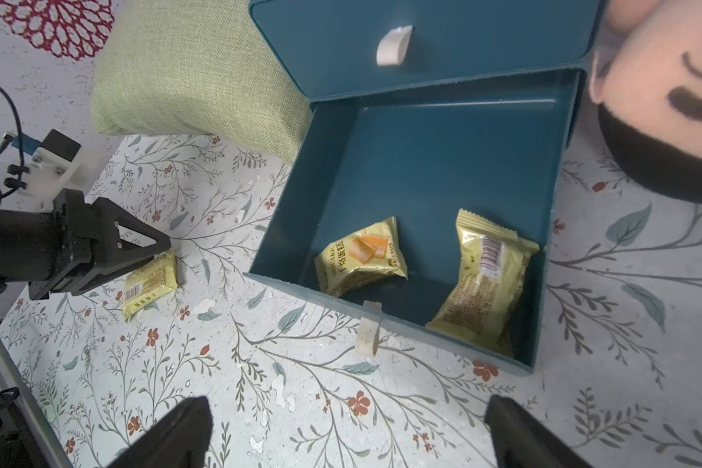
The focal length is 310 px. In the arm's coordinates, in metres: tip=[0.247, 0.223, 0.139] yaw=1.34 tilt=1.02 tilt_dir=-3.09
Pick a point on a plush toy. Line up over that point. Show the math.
Plush toy: pixel (691, 95)
Going straight down, the gripper lands at: (433, 419)
Offset right in the image ≈ 0.147 m
Offset up in the image ≈ 0.121 m
Image right, in the arm's axes = (cos(yaw), sin(yaw)) = (cos(1.34), sin(1.34)) = (0.229, 0.973)
Image up, in the arm's axes = (-sin(yaw), cos(yaw)) = (-0.973, 0.229)
Move = offset right * image right + offset up * image up = 0.147 * (0.229, 0.973) + 0.121 * (-0.973, 0.229) = (-0.084, 0.171) m
Goal = tip + move = (0.247, 0.223) + (-0.084, 0.171) = (0.163, 0.394) m
Distance to move = sqrt((-0.084)^2 + 0.171^2) = 0.191 m
Lined up to begin with (within 0.02 m)? 0.191 >= 0.02, so no
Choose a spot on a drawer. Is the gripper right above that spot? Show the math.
Drawer: pixel (493, 25)
Going straight down, the gripper lands at: (433, 419)
Offset right in the image ≈ 0.075 m
Offset up in the image ≈ 0.168 m
Image right, in the arm's axes = (cos(yaw), sin(yaw)) = (cos(1.34), sin(1.34)) = (0.229, 0.973)
Image up, in the arm's axes = (-sin(yaw), cos(yaw)) = (-0.973, 0.229)
Move = offset right * image right + offset up * image up = 0.075 * (0.229, 0.973) + 0.168 * (-0.973, 0.229) = (-0.146, 0.111) m
Goal = tip + move = (0.247, 0.223) + (-0.146, 0.111) = (0.101, 0.334) m
Distance to move = sqrt((-0.146)^2 + 0.111^2) = 0.183 m
Lined up (within 0.02 m)? 0.183 >= 0.02, so no
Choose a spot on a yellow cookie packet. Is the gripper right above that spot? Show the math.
Yellow cookie packet: pixel (365, 257)
Going straight down, the gripper lands at: (433, 419)
Offset right in the image ≈ -0.032 m
Offset up in the image ≈ 0.099 m
Image right, in the arm's axes = (cos(yaw), sin(yaw)) = (cos(1.34), sin(1.34)) = (0.229, 0.973)
Image up, in the arm's axes = (-sin(yaw), cos(yaw)) = (-0.973, 0.229)
Move = offset right * image right + offset up * image up = -0.032 * (0.229, 0.973) + 0.099 * (-0.973, 0.229) = (-0.104, -0.008) m
Goal = tip + move = (0.247, 0.223) + (-0.104, -0.008) = (0.143, 0.215) m
Distance to move = sqrt((-0.104)^2 + (-0.008)^2) = 0.104 m
Lined up (within 0.02 m)? 0.104 >= 0.02, so no
